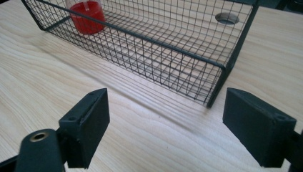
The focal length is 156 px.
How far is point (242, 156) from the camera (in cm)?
17.2
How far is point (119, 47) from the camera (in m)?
0.292
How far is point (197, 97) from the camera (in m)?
0.220
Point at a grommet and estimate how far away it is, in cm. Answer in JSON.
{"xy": [228, 17], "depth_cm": 33.6}
